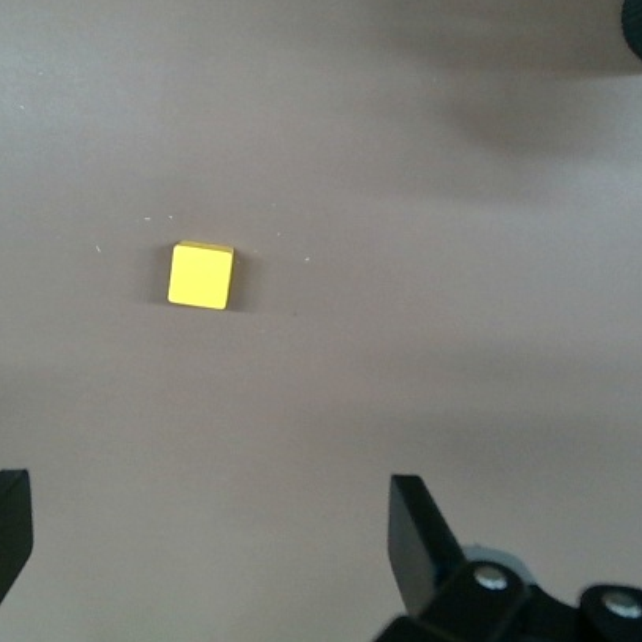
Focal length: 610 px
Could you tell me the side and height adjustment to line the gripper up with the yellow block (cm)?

3.2 to the left; 2.0 up

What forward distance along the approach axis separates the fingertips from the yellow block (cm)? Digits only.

35.7

